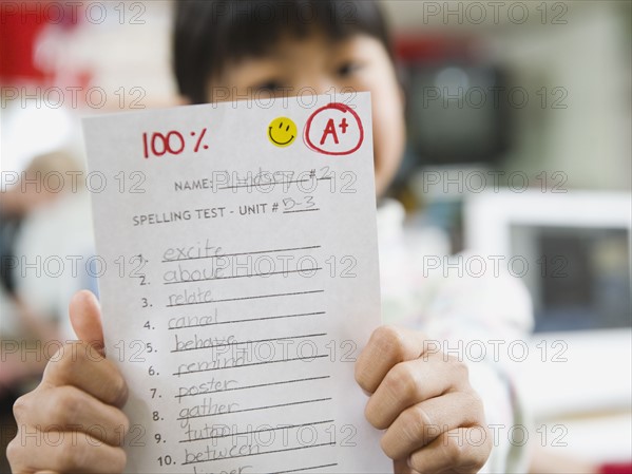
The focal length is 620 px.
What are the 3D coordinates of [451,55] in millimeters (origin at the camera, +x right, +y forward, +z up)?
(561, 2590, 754)

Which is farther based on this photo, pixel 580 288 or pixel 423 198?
pixel 423 198

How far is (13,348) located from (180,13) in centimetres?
36

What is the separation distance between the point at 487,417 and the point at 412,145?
2.13 metres

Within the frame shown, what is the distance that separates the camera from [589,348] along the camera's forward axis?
112 centimetres

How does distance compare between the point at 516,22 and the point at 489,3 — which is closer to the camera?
the point at 489,3

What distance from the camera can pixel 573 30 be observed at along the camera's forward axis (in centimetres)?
243

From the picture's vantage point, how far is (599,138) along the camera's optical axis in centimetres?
234

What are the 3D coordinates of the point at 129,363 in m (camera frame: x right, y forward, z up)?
(-0.10, 0.32, -0.06)

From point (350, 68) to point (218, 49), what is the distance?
0.38 feet

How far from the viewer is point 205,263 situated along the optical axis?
1.04 feet

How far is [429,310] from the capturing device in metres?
0.58

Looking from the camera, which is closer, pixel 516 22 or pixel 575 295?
pixel 575 295

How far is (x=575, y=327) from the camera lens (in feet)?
3.94

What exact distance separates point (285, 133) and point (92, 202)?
0.10 meters

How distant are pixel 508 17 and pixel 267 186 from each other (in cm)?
235

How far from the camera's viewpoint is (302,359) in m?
0.33

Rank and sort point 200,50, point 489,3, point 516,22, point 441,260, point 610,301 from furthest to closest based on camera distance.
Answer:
1. point 516,22
2. point 489,3
3. point 610,301
4. point 441,260
5. point 200,50

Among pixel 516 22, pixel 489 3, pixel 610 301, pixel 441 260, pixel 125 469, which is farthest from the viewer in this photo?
pixel 516 22

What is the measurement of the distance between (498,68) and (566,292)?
1602mm

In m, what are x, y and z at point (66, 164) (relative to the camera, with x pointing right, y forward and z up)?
(-0.54, 1.36, 0.16)

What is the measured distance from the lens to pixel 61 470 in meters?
0.30

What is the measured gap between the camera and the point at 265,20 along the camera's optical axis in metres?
0.51
